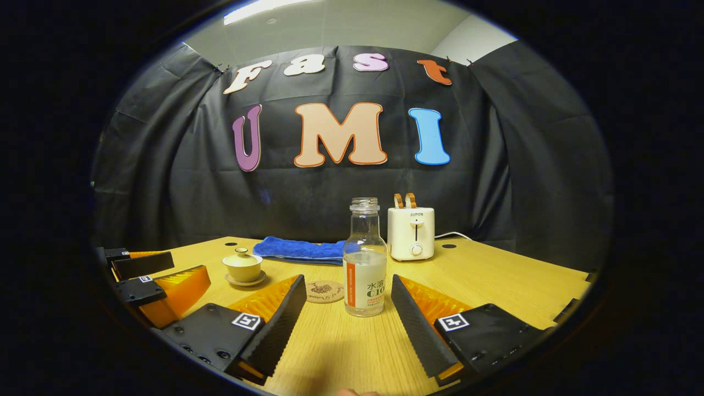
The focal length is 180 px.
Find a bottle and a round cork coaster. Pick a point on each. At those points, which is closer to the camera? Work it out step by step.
Bottle: pixel (365, 245), depth ~ 22.0 cm
Round cork coaster: pixel (326, 290), depth ~ 29.9 cm
Compare the depths: 22.0 < 29.9
Closer: bottle
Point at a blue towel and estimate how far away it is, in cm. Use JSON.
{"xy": [289, 251], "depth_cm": 46.1}
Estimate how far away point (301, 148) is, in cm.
61.4
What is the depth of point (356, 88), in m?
0.61
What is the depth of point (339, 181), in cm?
63.3
